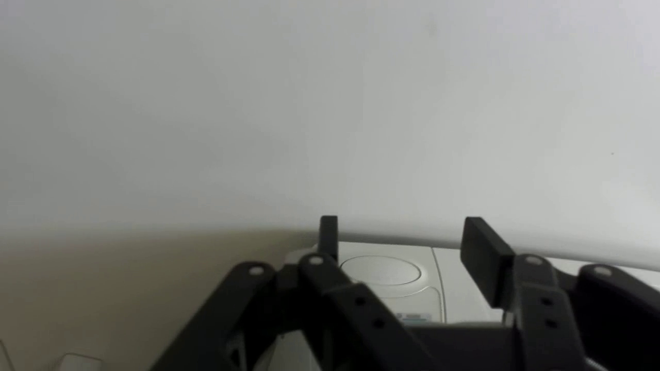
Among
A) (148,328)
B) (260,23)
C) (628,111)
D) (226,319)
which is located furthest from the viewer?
(148,328)

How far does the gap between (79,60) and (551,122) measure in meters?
0.291

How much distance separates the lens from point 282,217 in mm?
298

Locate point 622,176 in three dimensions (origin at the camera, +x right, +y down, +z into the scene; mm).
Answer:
(222, -8, 290)

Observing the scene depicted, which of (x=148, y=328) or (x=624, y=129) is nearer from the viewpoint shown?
(x=624, y=129)

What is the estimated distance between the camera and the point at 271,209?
293 millimetres

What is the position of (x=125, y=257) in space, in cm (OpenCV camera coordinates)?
(-17.2, 5.9, 31.5)

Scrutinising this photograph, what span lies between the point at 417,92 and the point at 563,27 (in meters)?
0.085

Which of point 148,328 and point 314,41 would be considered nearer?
point 314,41

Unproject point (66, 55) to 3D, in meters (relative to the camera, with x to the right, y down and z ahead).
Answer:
(-0.143, -0.071, 0.204)

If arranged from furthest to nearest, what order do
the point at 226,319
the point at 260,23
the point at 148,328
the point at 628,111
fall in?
the point at 148,328 > the point at 628,111 > the point at 260,23 > the point at 226,319

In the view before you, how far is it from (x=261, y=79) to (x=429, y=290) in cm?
17.6

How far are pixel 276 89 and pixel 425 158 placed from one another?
0.114m

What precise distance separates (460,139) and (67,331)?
1.365 feet

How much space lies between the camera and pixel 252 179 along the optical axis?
27.3 cm

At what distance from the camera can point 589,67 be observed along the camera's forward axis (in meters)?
0.229

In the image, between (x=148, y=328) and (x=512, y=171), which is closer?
(x=512, y=171)

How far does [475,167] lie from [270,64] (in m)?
0.163

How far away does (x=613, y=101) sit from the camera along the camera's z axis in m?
0.246

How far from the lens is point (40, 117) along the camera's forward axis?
228 millimetres

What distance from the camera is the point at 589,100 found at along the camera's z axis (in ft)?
0.805

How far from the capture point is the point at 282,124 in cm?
24.3

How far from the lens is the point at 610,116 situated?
254 millimetres
